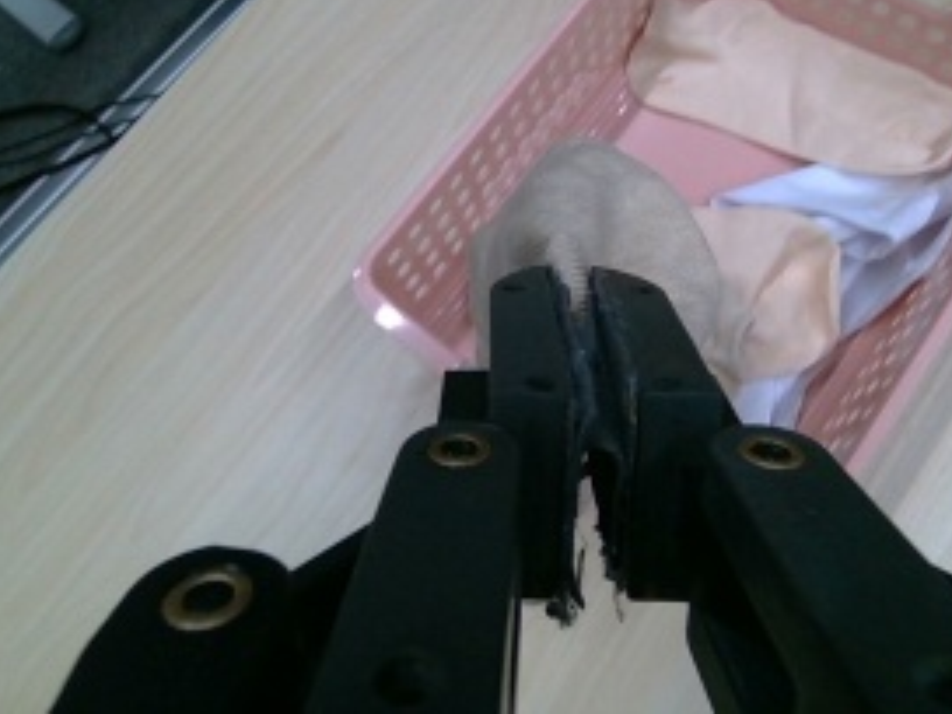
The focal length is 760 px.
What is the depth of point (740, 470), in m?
0.07
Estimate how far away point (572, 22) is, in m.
0.36
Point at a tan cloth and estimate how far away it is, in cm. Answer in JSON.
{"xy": [740, 71], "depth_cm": 41.9}
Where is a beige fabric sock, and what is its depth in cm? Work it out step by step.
Position in the image: (771, 250)
Edge pixels: (764, 209), (776, 373)
Apparent size = sqrt((776 - 764)^2 + (373 - 209)^2) = 164 px
Real size ≈ 7.7 cm
Distance = focal length * real size / apparent size = 760 * 7.7 / 164 = 35.7 cm
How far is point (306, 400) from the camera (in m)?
0.40
